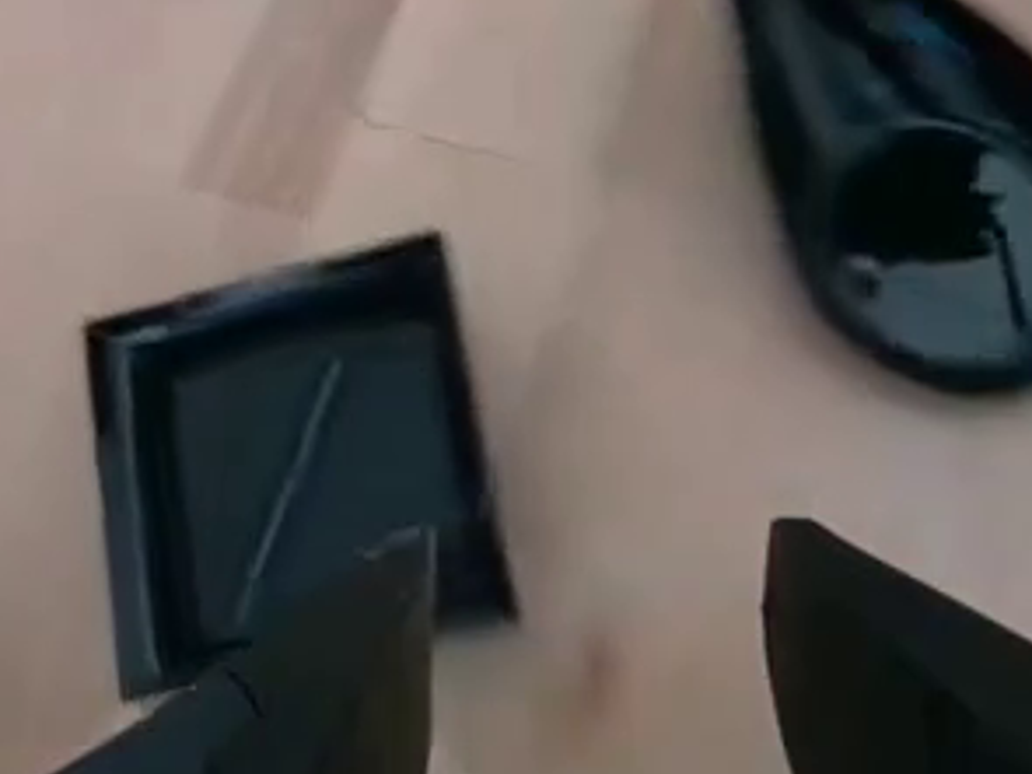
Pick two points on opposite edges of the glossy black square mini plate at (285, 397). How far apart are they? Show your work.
True size ~ 6.2 cm
Opposite edges: (105, 501), (475, 427)
Size in the image = sqrt((475 - 105)**2 + (501 - 427)**2) = 377 px
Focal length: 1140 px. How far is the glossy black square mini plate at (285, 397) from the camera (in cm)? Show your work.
Distance from the camera = focal length * true size / size in the image = 1140 * 6.2 / 377 = 18.7 cm
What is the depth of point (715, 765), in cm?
17.0
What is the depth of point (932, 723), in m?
0.073
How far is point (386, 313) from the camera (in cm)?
18.8
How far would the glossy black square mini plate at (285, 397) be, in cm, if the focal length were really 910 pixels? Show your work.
Distance from the camera = focal length * true size / size in the image = 910 * 6.2 / 377 = 15.0 cm
